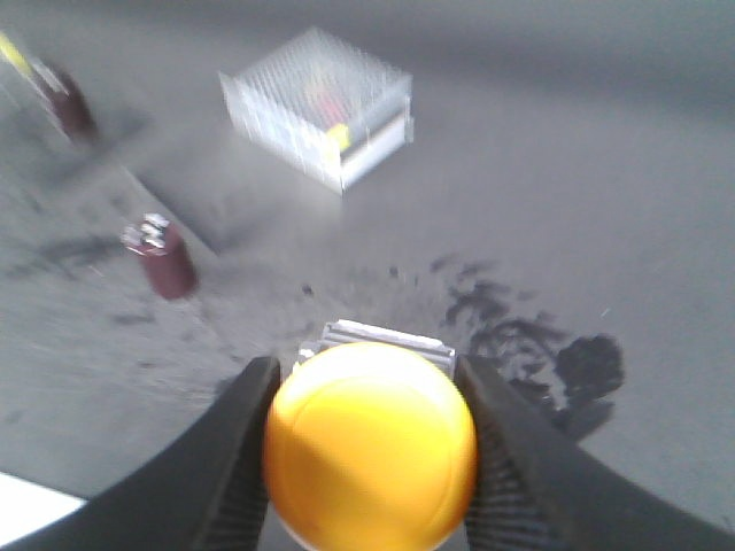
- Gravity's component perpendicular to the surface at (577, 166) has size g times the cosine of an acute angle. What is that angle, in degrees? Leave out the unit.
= 0
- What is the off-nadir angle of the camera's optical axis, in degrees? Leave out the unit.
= 38
